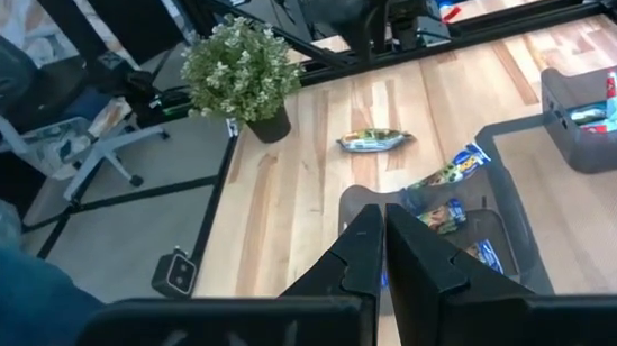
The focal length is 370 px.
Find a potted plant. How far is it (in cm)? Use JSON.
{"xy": [239, 67], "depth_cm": 53.9}
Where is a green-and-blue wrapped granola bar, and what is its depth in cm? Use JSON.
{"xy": [374, 138], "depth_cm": 58.6}
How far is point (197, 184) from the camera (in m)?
1.958
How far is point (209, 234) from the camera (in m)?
0.569
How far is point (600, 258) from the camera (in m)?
0.388
